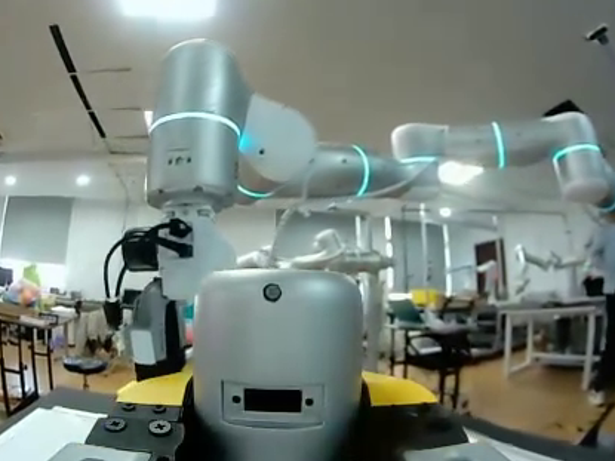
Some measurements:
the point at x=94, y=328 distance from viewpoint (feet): 9
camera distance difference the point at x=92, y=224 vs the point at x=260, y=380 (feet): 12
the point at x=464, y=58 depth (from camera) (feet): 7
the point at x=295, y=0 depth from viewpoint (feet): 5
